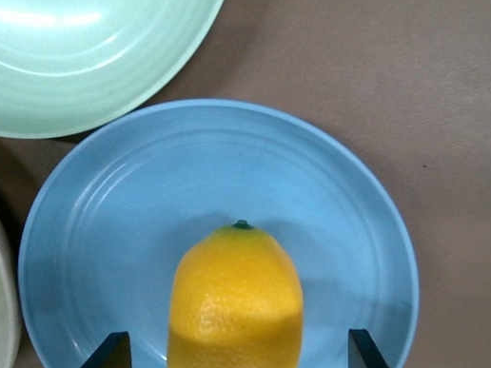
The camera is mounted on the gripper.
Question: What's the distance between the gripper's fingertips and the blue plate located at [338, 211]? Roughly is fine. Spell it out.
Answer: seven centimetres

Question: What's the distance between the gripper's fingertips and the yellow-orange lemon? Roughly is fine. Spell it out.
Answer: three centimetres

